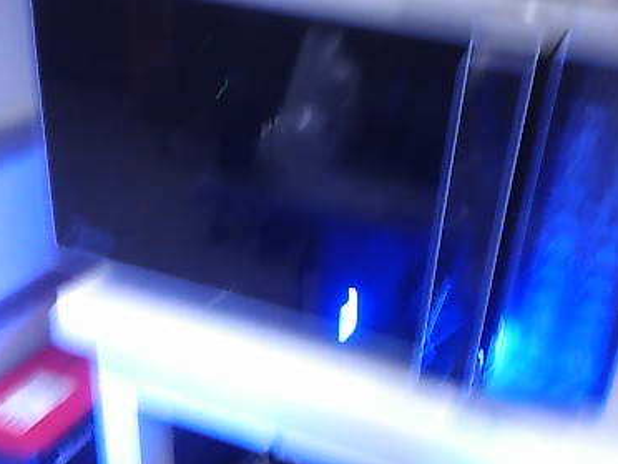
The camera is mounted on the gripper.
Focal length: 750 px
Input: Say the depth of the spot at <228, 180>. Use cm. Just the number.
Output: 53.9
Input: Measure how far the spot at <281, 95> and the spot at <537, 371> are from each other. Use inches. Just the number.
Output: 9.8
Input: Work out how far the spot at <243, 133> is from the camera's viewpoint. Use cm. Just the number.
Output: 51.9
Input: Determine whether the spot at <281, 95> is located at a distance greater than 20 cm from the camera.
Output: Yes
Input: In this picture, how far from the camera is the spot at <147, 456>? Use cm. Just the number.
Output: 72.2
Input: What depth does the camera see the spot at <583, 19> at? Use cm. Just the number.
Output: 48.8
